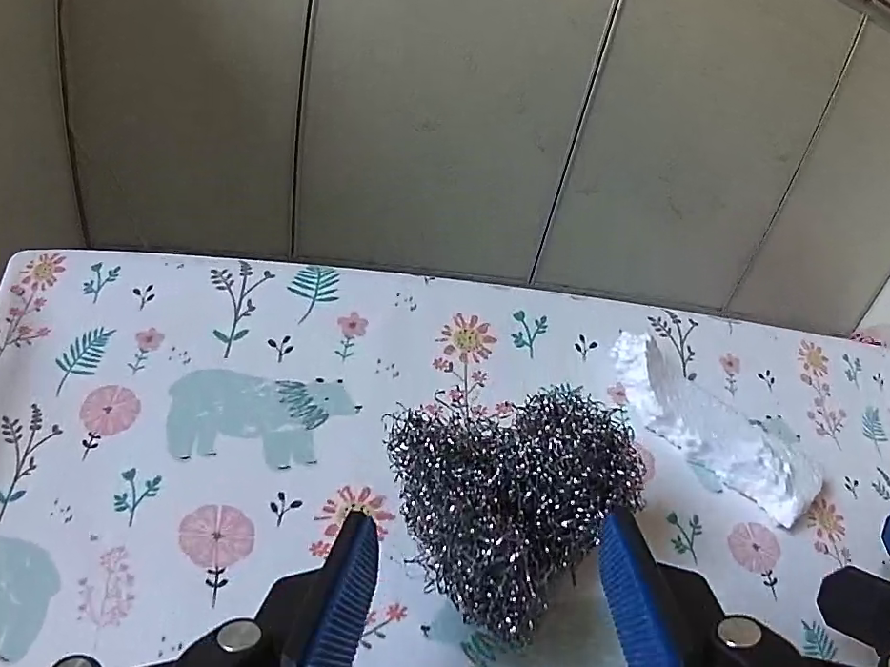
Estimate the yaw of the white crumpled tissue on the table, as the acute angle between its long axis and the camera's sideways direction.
40 degrees
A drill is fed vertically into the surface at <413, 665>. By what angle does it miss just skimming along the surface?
90 degrees
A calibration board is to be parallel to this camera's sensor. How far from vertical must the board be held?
43 degrees
